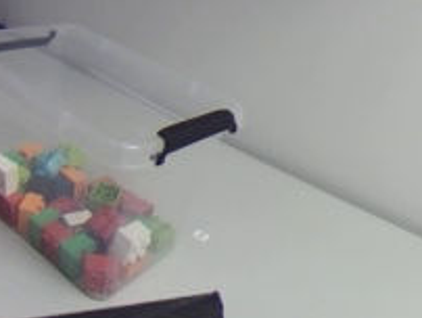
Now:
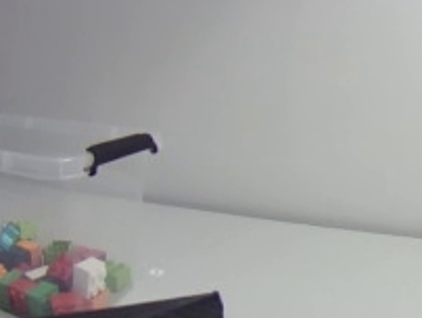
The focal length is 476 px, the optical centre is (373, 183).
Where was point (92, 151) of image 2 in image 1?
[164, 135]
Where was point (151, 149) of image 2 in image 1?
[230, 129]
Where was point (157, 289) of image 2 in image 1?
[197, 258]
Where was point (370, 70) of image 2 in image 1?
out of view
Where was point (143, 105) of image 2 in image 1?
[231, 37]
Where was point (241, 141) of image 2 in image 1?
[323, 106]
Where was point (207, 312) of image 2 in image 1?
on the gripper
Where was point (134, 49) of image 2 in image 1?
out of view
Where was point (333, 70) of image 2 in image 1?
out of view
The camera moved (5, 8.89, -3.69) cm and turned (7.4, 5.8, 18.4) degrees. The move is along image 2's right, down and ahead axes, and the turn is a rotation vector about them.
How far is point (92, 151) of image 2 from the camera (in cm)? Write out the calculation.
In image 1: (164, 135)
Lens distortion: too large to triangulate
Estimated depth ≈ 34.6 cm
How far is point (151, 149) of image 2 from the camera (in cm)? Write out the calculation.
In image 1: (230, 129)
Lens distortion: too large to triangulate
Estimated depth ≈ 44.2 cm
